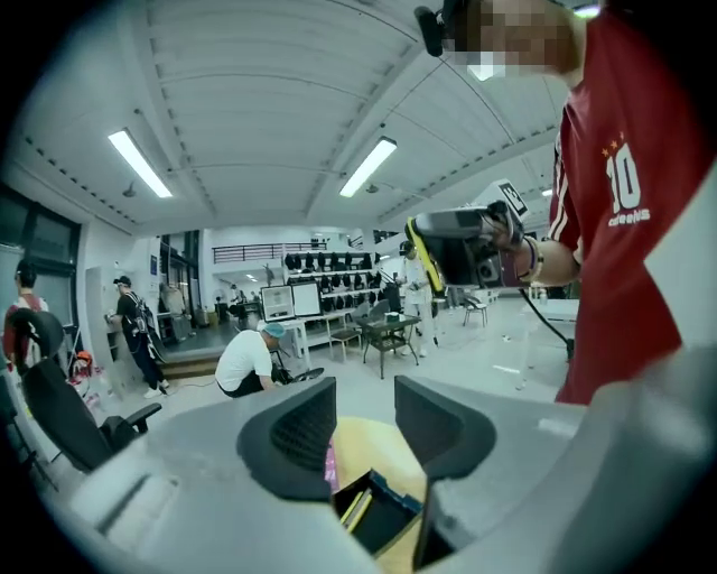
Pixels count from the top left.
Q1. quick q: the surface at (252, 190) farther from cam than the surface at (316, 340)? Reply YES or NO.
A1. NO

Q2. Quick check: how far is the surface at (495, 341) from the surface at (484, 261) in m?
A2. 2.7 m

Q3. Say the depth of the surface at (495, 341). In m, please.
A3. 2.1 m

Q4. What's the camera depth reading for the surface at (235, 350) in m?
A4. 1.2 m

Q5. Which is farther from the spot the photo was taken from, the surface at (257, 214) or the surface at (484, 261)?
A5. the surface at (257, 214)

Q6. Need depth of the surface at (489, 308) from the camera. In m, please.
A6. 3.7 m

